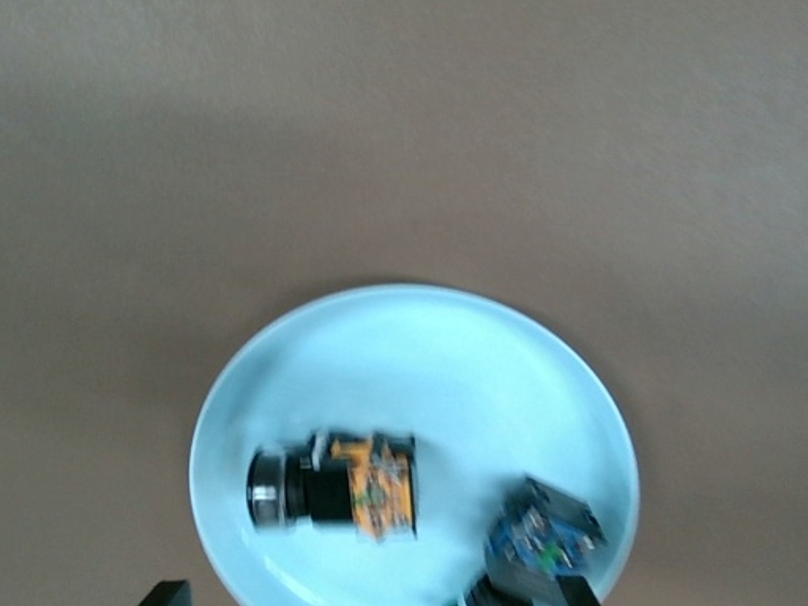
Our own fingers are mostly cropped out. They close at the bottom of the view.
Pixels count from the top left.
Q1. Tell me how far into the scene the orange switch located at (346, 485) sits, measured from the camera. Answer in a sentence.
A1. Relative to the camera, the orange switch located at (346, 485) sits at a depth of 23.7 cm.

Q2. From the hand camera, give the dish located at (411, 366)'s vertical offset from the gripper centerline. Answer in a sentence.
A2. In the gripper frame, the vertical correction needed to align with the dish located at (411, 366) is 5.2 cm up.

Q3. Gripper-to-orange switch located at (346, 485) alignment offset, please. Answer in a sentence.
A3. Aiming the tool tip at the orange switch located at (346, 485) without moving forward requires 1.6 cm to the left and 0.7 cm up.

Q4. Robot self-check: advance 6 cm in gripper direction; still short of the dish located at (411, 366)?
A4. yes

Q5. Which side of the fingers is the dish located at (411, 366) on, and how far over? Answer in a sentence.
A5. In the left-right direction, the dish located at (411, 366) is displaced from the claw by 0.8 cm to the right.

